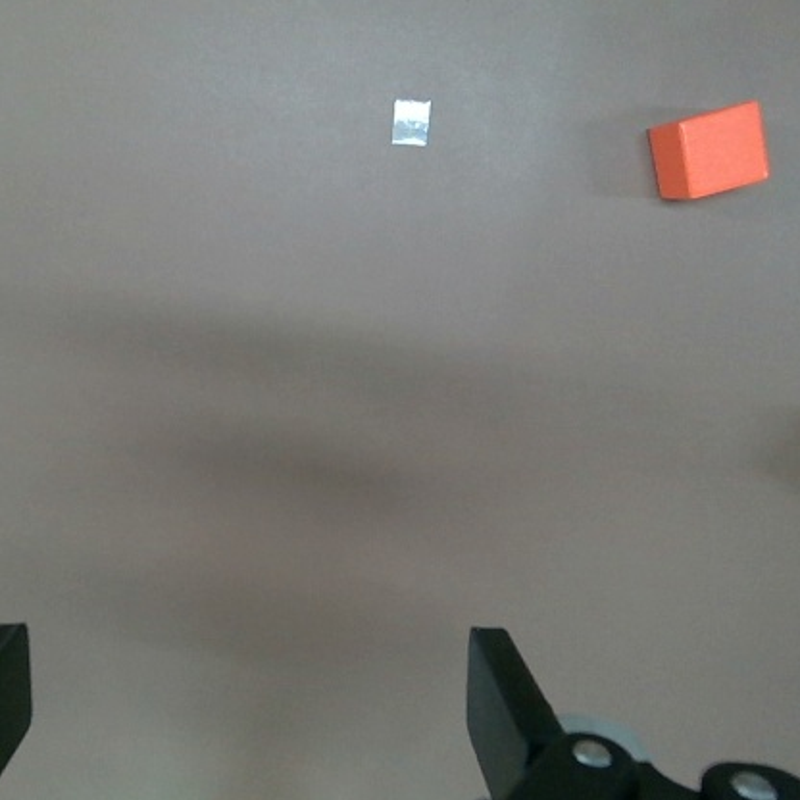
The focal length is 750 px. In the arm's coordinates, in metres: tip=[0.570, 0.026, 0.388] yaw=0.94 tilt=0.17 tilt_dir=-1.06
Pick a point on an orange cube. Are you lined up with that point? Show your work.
Orange cube: at (708, 152)
Where the gripper would land: (321, 319)
Offset right in the picture ≈ 0.246 m
Offset up in the picture ≈ 0.112 m
Picture right, in the arm's axes = (cos(yaw), sin(yaw)) = (cos(0.94), sin(0.94)) = (0.590, 0.808)
Picture up, in the arm's axes = (-sin(yaw), cos(yaw)) = (-0.808, 0.590)
Move = offset right × picture right + offset up × picture up = 0.246 × (0.590, 0.808) + 0.112 × (-0.808, 0.590) = (0.055, 0.265) m
Target = tip + move = (0.570, 0.026) + (0.055, 0.265) = (0.625, 0.291) m
Length of the move = √(0.055² + 0.265²) = 0.271 m
Lined up (within 0.02 m)? 0.271 ≥ 0.02, so no
